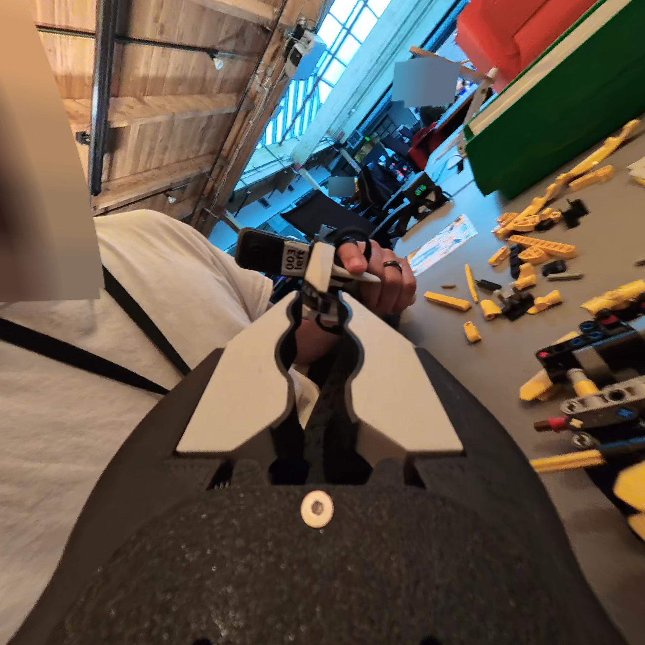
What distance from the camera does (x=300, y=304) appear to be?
13.0 centimetres

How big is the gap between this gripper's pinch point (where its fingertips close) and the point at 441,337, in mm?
176

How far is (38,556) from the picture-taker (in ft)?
0.607

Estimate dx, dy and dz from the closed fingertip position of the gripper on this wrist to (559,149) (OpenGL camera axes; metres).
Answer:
(0.287, 0.194, -0.175)

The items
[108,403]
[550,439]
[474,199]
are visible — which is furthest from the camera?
[474,199]

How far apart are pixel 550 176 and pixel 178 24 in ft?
14.763

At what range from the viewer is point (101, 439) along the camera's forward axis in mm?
229

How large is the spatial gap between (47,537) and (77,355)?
135mm

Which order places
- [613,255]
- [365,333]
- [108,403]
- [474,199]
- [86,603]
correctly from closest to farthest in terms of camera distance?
1. [86,603]
2. [365,333]
3. [613,255]
4. [108,403]
5. [474,199]

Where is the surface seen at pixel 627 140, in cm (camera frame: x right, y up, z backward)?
(31.2, 18.6, -27.7)

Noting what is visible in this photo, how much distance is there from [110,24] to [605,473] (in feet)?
11.749

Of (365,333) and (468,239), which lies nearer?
(365,333)

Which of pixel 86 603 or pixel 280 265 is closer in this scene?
pixel 86 603

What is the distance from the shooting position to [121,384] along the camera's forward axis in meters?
0.257

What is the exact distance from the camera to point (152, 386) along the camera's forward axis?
0.870 feet

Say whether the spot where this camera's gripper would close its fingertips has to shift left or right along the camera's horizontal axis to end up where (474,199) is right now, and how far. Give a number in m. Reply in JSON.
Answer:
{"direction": "right", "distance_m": 0.275}

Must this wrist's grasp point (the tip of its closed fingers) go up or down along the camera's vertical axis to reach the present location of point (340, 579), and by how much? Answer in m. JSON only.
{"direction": "down", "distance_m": 0.055}

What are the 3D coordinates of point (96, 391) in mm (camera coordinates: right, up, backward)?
(-204, -62, -244)

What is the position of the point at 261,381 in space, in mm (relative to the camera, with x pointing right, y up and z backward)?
(-18, -18, -81)

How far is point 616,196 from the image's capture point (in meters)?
0.234

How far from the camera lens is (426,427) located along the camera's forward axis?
6.8cm

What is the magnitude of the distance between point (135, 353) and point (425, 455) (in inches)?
11.80

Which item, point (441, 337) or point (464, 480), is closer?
point (464, 480)

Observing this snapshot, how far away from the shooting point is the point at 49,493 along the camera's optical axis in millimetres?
200

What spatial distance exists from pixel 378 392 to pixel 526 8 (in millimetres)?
1008

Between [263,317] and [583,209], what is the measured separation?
311mm

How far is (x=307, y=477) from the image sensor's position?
24.2 cm
